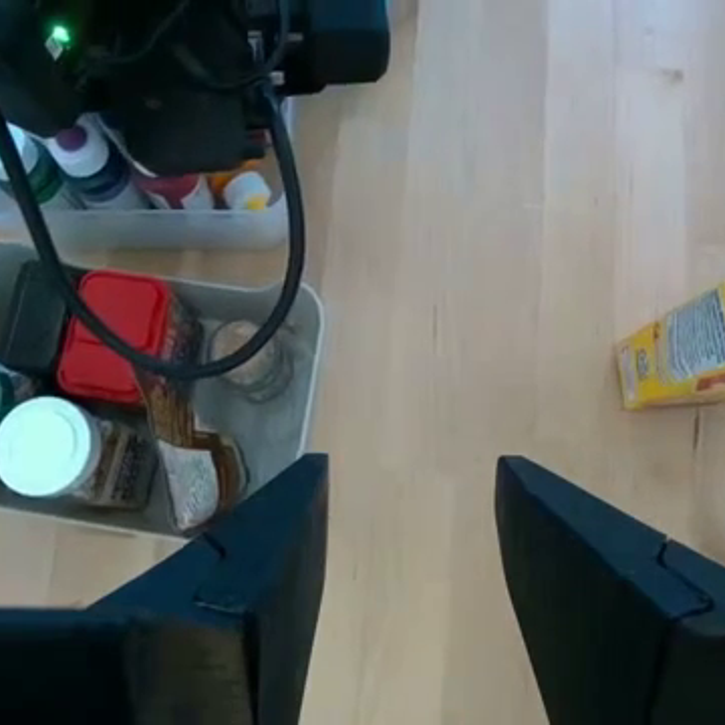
Say left or right: where is the small jar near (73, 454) relative to the gripper in the picture?
Answer: Left.
So, are my fingers currently right of the red box near (127, 299)?
Answer: Yep.
I need the image direction: is the red box near (127, 299) up or down from the small jar in this shot?
Answer: Up.
Picture the gripper moving 170 millimetres forward the way it points: would its fingertips end up past the red box near (127, 299)?
Answer: Nope.
Is advancing the gripper 100 millimetres too little to take its fingertips up to the small jar?
Answer: Yep.
